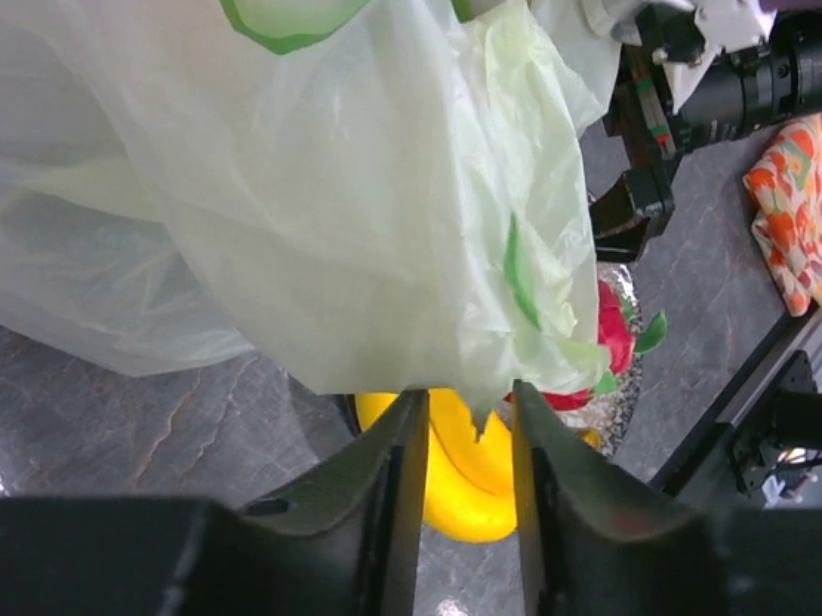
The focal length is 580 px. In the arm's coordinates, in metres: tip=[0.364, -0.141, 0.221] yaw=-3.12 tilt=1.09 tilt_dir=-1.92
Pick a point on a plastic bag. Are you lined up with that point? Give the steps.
Plastic bag: pixel (356, 160)
Spot straight below the gripper: (468, 394)
Offset right in the picture ≈ -0.037 m
Offset up in the picture ≈ 0.050 m
Picture right, in the arm's axes = (cos(yaw), sin(yaw)) = (cos(-3.12), sin(-3.12)) = (-1.000, -0.022)
Picture up, in the arm's axes = (-sin(yaw), cos(yaw)) = (0.022, -1.000)
Move = offset right × picture right + offset up × picture up = -0.037 × (-1.000, -0.022) + 0.050 × (0.022, -1.000) = (0.038, -0.049) m
Goal = tip + move = (0.364, -0.141) + (0.038, -0.049) = (0.402, -0.190) m
Distance to move = √(0.038² + (-0.049)²) = 0.062 m
Lined up (within 0.02 m)? 0.062 ≥ 0.02, so no
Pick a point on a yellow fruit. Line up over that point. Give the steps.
Yellow fruit: pixel (485, 461)
Spot straight below the gripper: (468, 394)
Offset right in the picture ≈ 0.106 m
Offset up in the picture ≈ -0.042 m
Picture right, in the arm's axes = (cos(yaw), sin(yaw)) = (cos(-3.12), sin(-3.12)) = (-1.000, -0.022)
Picture up, in the arm's axes = (-sin(yaw), cos(yaw)) = (0.022, -1.000)
Move = offset right × picture right + offset up × picture up = 0.106 × (-1.000, -0.022) + (-0.042) × (0.022, -1.000) = (-0.107, 0.040) m
Goal = tip + move = (0.364, -0.141) + (-0.107, 0.040) = (0.257, -0.101) m
Distance to move = √((-0.107)² + 0.040²) = 0.114 m
Lined up before the move (within 0.02 m)? 0.114 ≥ 0.02, so no
